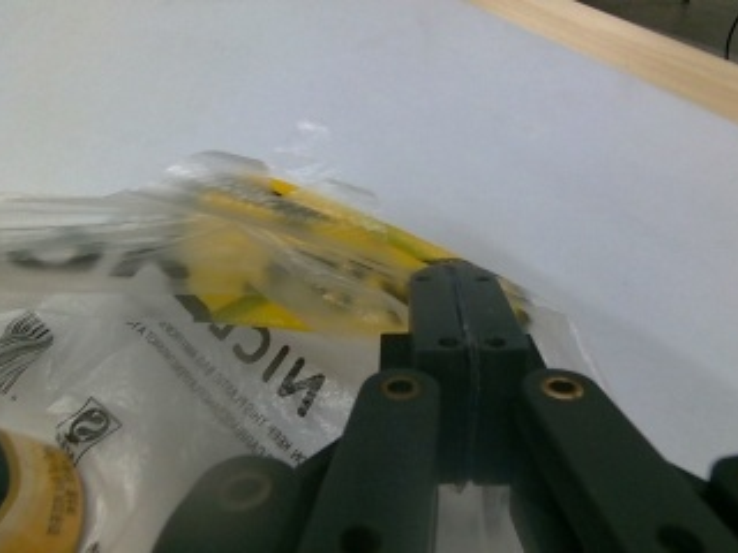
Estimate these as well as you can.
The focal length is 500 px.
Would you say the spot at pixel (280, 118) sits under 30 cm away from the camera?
Yes

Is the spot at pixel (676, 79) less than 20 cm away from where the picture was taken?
No

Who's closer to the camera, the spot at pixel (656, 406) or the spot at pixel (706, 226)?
The spot at pixel (656, 406)

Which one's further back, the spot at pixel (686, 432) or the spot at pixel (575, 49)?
The spot at pixel (575, 49)

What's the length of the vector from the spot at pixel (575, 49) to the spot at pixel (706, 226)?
Roughly 12.3 cm

